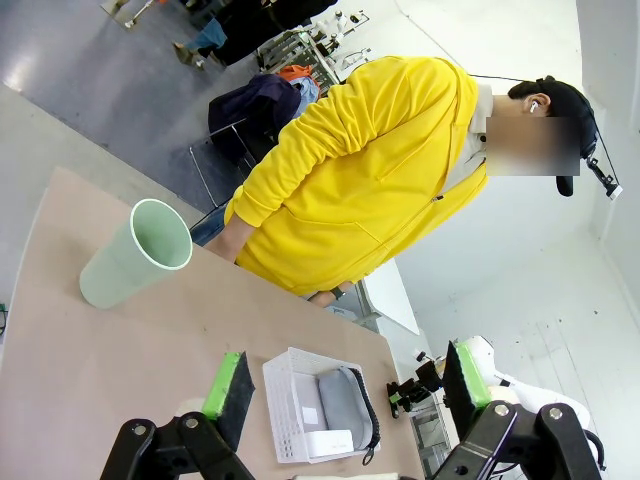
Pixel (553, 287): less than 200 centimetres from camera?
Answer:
No.
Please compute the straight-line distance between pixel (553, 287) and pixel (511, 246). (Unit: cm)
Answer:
62.7
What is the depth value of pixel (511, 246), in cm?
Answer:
337.3
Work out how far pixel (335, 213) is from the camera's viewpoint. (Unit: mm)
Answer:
766
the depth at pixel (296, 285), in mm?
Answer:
913
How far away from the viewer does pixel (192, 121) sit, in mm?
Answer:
2579
